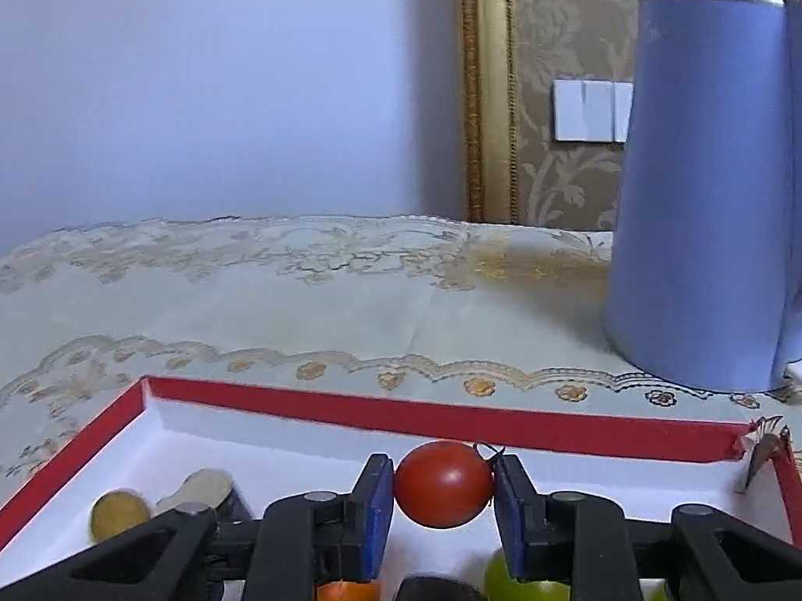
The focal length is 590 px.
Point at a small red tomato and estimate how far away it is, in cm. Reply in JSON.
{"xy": [442, 484], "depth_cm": 12.8}
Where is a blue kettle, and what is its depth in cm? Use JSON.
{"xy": [725, 269], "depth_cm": 29.1}
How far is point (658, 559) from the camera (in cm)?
8.6
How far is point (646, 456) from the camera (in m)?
0.241
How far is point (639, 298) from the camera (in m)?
0.339
